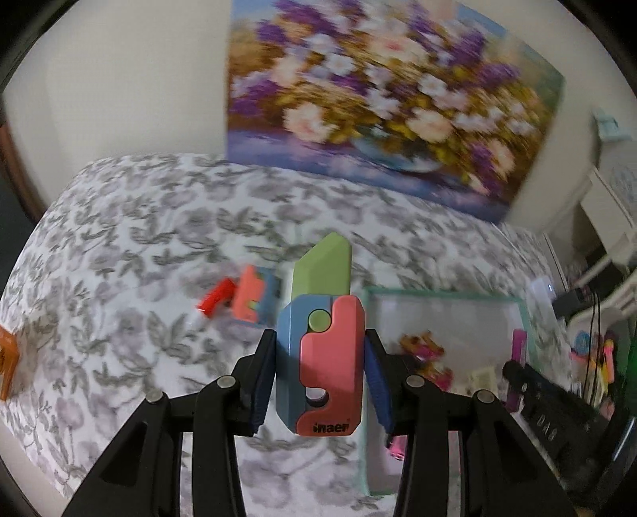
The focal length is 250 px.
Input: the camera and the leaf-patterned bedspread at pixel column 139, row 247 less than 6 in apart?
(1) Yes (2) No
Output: 2
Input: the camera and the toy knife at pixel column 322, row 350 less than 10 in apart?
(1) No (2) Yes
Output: 2
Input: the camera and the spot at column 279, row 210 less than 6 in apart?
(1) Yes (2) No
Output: 2
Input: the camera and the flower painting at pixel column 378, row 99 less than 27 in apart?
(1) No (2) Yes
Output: 2
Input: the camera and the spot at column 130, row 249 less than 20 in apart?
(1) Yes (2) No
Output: 1
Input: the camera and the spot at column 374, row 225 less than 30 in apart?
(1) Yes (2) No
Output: 1
